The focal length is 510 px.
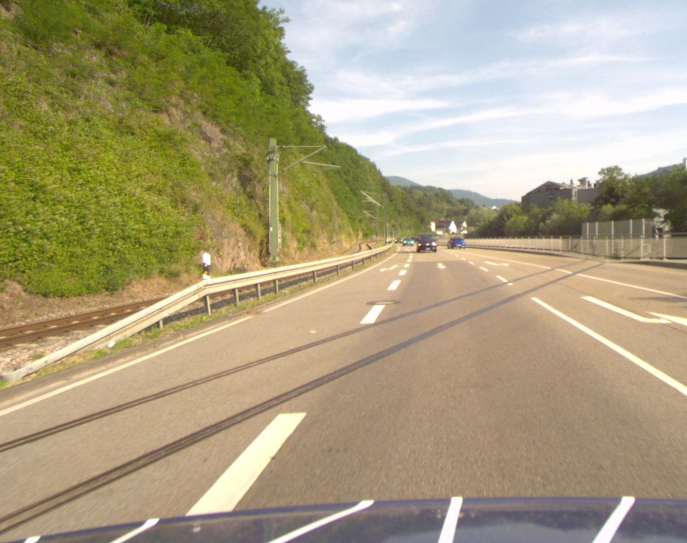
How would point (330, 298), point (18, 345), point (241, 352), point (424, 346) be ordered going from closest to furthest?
point (424, 346)
point (241, 352)
point (18, 345)
point (330, 298)

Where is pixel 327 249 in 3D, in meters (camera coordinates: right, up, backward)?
(-0.91, 2.28, -51.72)

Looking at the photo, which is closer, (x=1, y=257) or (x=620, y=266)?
(x=1, y=257)

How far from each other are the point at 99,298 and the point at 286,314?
324 inches

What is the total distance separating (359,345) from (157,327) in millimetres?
3810

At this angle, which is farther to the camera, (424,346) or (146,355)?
(146,355)

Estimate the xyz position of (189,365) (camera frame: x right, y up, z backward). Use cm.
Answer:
(-205, -131, -804)

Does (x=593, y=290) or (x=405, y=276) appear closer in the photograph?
(x=593, y=290)

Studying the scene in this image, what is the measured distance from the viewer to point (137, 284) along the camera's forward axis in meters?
20.1

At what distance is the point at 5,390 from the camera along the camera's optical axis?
7.26 metres

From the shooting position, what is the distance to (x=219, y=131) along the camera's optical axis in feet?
112

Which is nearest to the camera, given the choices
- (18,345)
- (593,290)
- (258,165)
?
(18,345)

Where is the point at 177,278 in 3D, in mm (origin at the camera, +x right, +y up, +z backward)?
(-6064, -189, -21950)

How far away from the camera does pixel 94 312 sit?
15.5 m

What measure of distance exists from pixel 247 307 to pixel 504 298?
6.25 meters

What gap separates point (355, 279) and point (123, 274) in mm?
8074

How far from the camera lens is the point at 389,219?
227 ft

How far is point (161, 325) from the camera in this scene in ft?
33.1

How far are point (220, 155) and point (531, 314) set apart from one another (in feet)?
87.5

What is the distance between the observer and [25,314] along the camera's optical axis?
15461 mm

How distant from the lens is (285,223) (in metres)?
36.1

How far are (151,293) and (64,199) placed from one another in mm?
4083

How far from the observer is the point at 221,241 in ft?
89.6
